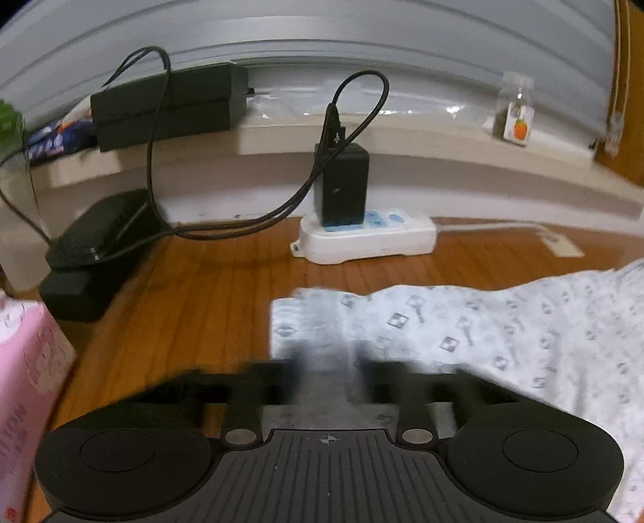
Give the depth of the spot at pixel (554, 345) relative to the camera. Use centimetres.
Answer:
18.3 centimetres
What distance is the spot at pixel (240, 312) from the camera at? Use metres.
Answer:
0.218 metres
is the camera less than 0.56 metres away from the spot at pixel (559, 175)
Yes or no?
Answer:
Yes
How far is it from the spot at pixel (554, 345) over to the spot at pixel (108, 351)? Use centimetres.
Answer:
33.8 centimetres
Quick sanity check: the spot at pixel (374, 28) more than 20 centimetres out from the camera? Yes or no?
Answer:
Yes
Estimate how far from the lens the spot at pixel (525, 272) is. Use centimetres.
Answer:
28.1 centimetres
